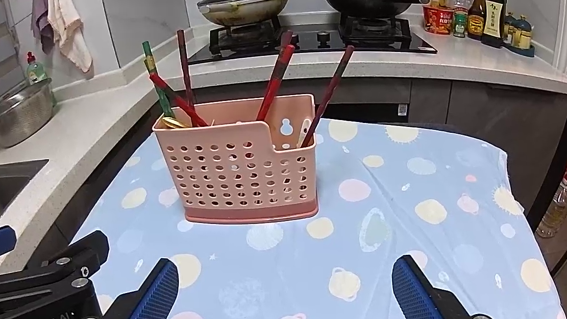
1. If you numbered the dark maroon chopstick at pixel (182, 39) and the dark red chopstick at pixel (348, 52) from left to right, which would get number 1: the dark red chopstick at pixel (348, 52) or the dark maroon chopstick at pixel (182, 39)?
the dark maroon chopstick
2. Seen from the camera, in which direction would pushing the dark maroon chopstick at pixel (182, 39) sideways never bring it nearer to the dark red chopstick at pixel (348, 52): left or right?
left
